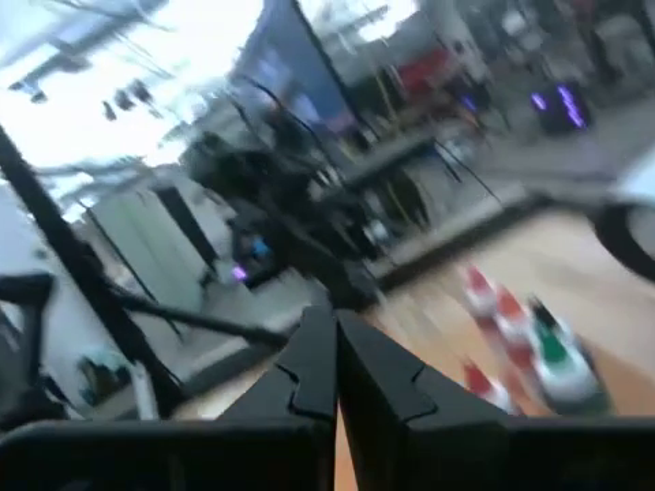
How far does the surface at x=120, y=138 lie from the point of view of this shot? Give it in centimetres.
I'd say 424.8 cm.
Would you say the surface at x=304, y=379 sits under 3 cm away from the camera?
No
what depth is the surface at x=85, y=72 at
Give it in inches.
Estimated at 153.7 in.
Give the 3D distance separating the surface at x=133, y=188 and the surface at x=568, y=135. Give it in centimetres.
roughly 432.8 cm
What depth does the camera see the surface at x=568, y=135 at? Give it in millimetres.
Looks like 4375 mm.
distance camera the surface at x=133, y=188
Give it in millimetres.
4460 mm or so.
